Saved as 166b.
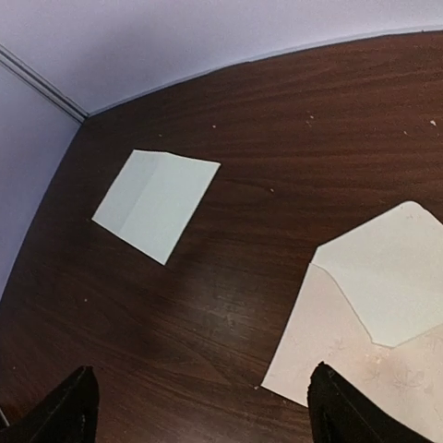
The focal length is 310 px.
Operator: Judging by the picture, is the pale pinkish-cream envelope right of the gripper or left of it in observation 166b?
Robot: Right.
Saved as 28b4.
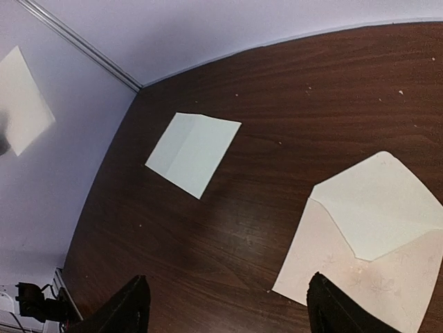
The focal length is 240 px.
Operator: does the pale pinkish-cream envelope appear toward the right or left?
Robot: Right.
